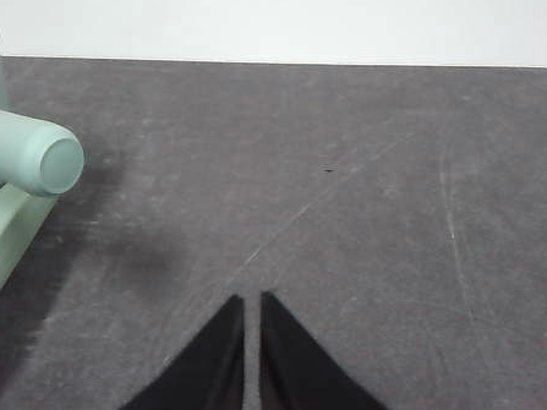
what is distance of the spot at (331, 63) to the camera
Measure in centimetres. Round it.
roughly 71 cm
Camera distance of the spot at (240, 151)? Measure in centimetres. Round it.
roughly 49 cm
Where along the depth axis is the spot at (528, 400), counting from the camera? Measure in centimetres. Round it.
roughly 28 cm
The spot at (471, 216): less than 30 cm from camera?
no
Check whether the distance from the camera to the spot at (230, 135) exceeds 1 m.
no
